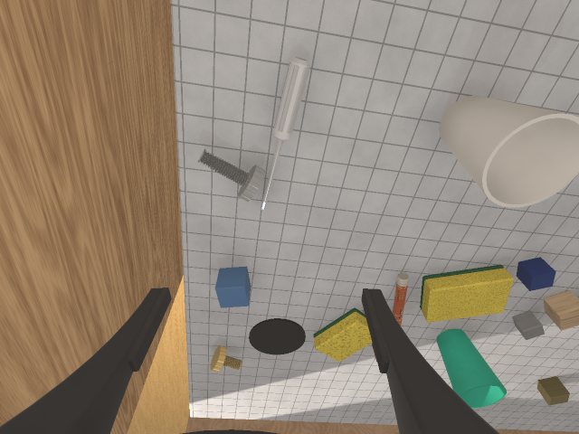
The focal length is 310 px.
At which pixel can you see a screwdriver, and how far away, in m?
[288, 111], 0.283 m

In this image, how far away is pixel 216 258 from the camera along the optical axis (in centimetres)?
40.4

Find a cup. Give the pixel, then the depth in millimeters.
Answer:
(521, 156), 274 millimeters

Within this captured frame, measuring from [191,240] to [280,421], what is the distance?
22.79 inches

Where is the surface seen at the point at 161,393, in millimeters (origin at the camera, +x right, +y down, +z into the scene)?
(-996, 1376, 2394)

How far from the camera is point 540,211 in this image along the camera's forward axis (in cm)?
37.7

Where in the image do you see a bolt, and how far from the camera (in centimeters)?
[236, 174], 30.9 centimeters

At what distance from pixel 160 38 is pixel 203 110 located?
0.373m

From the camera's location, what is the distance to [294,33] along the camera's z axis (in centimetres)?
26.4

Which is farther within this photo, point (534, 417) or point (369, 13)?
point (534, 417)

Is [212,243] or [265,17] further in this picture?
[212,243]

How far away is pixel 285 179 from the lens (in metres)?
0.342

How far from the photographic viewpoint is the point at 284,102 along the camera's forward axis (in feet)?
0.921

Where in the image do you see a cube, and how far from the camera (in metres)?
[233, 287], 0.383 metres

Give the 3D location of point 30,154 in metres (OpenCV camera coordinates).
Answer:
(-0.232, -0.056, 0.275)

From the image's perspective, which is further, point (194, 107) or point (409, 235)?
point (409, 235)

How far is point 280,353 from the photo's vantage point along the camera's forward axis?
20.60 inches

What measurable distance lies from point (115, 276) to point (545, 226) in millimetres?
609

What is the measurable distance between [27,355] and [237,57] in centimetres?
35.0

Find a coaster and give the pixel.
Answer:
[277, 336]

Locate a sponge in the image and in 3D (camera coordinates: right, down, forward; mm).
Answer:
(344,335), at (82, 179, 462)

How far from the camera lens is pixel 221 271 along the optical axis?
1.336 feet

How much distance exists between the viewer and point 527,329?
1.533ft
